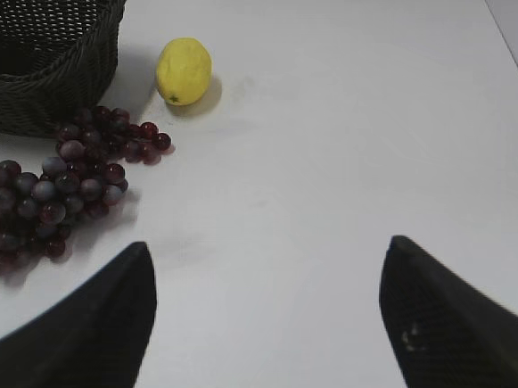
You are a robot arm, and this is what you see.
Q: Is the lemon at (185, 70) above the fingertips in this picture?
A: Yes.
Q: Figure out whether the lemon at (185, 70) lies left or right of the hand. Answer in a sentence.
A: The side of the gripper that the lemon at (185, 70) is on is the left.
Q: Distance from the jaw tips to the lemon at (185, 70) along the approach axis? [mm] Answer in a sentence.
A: To be level with the lemon at (185, 70), the gripper must still advance 379mm.
